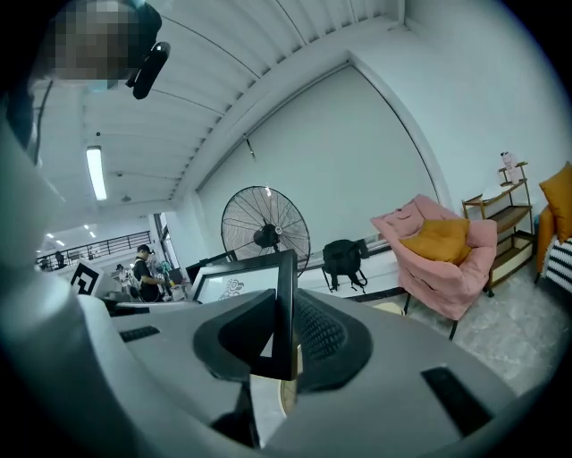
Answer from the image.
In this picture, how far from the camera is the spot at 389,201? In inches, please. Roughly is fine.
Approx. 45 in.
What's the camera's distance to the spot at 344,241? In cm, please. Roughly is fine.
Approx. 135 cm.
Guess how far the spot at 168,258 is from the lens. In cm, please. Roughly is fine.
Approx. 504 cm.
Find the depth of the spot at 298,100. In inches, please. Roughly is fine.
Approx. 54 in.
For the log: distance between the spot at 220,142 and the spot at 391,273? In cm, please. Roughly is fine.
Approx. 277 cm.
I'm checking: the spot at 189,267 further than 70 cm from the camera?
Yes.
